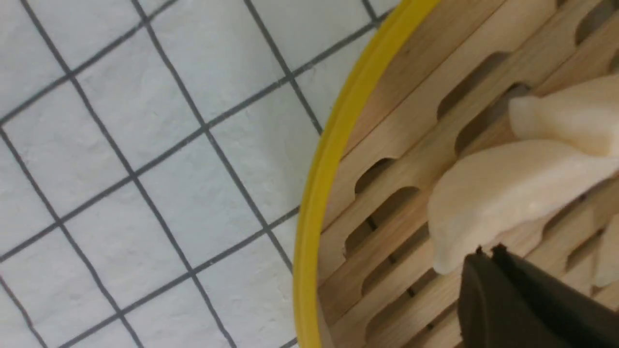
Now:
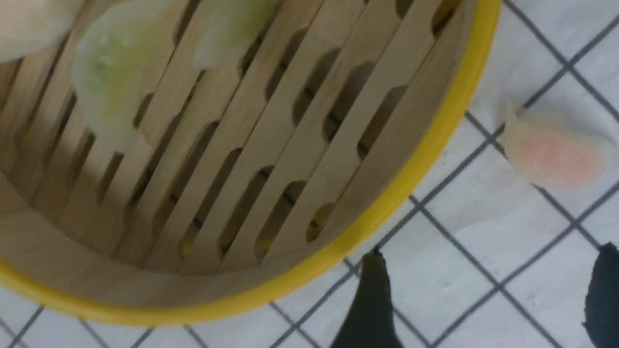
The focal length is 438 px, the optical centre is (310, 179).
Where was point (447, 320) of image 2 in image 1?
out of view
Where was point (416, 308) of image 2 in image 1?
out of view
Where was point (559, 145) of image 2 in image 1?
out of view
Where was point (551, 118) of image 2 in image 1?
out of view
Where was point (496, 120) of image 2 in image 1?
out of view
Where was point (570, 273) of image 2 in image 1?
out of view
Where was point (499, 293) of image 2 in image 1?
out of view
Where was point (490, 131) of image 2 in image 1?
out of view
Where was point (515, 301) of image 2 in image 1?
out of view
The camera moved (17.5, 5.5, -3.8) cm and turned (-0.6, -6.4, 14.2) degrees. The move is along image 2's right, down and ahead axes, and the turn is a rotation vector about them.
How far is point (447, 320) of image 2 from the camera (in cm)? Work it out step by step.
Match in image 1: out of view, so can't triangulate
Depth by eye ≈ 20.3 cm
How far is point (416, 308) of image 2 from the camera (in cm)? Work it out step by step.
Match in image 1: out of view, so can't triangulate
Depth by eye ≈ 20.5 cm
